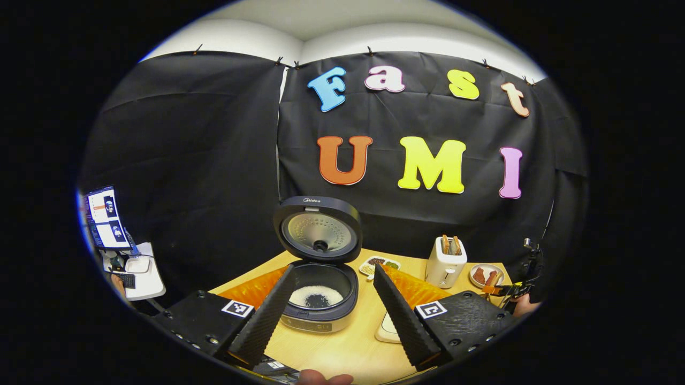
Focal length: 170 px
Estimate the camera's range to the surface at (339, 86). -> Approx. 0.803 meters
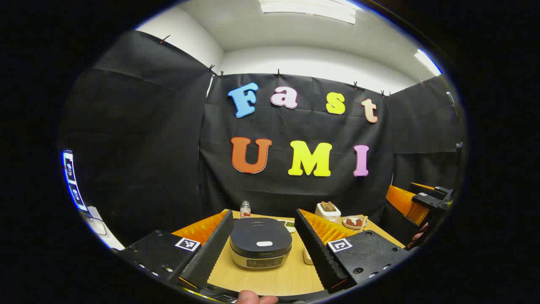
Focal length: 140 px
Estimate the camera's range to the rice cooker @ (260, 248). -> Approx. 0.291 meters
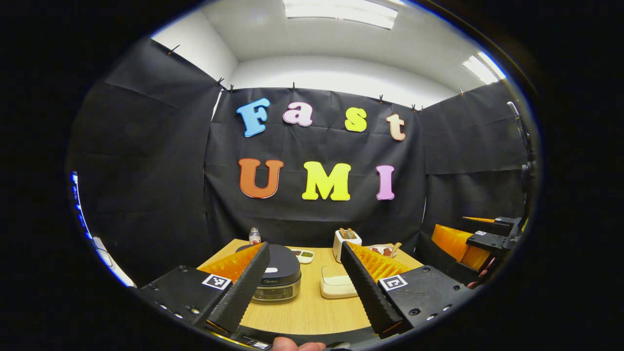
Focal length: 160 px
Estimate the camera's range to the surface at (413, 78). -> Approx. 1.211 meters
